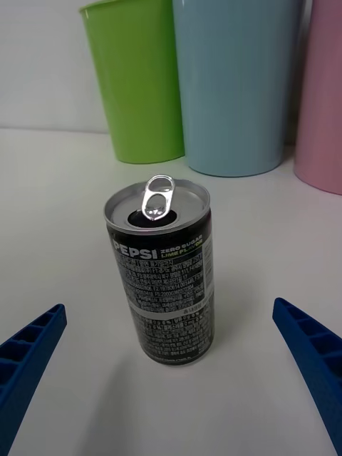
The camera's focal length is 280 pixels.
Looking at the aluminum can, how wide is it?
49 millimetres
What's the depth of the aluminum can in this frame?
127 millimetres
